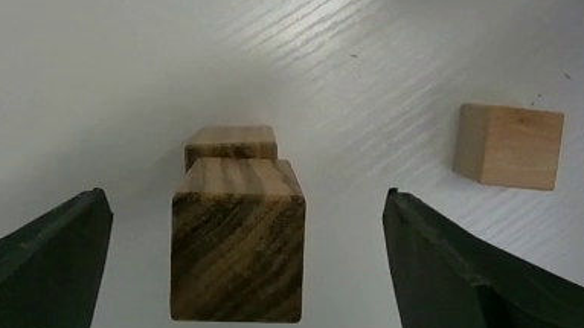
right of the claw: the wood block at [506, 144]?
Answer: yep
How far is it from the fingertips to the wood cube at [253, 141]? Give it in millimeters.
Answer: around 44 millimeters
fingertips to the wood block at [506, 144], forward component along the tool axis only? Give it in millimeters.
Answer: around 56 millimeters
